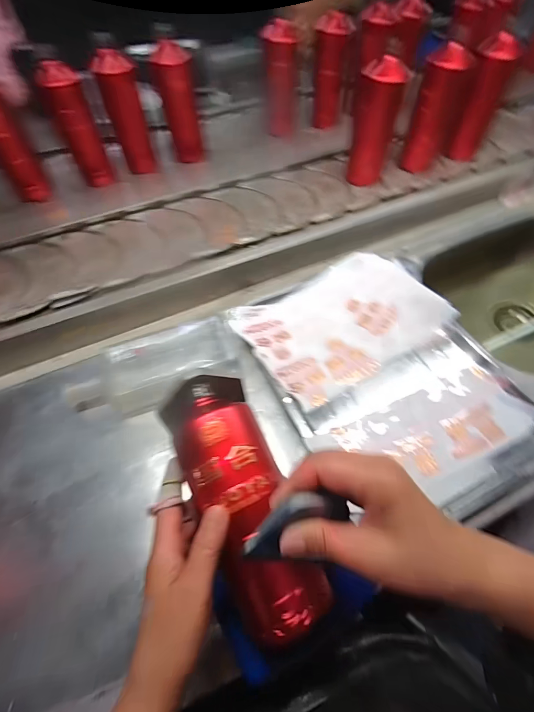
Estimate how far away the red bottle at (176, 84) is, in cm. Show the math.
Endpoints: (164, 29), (185, 163)
Physical size ≈ 26.7 cm
Size in pixels = √((185 − 164)² + (163 − 29)²) = 136 px
Focal length ≈ 340 px
Distance from the camera = focal length × physical size / size in pixels = 340 × 26.7 / 136 = 66.8 cm
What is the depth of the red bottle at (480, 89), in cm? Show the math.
Endpoints: (508, 31), (455, 160)
Physical size ≈ 25.9 cm
Size in pixels = √((508 − 455)² + (160 − 31)²) = 139 px
Distance from the camera = focal length × physical size / size in pixels = 340 × 25.9 / 139 = 63.4 cm
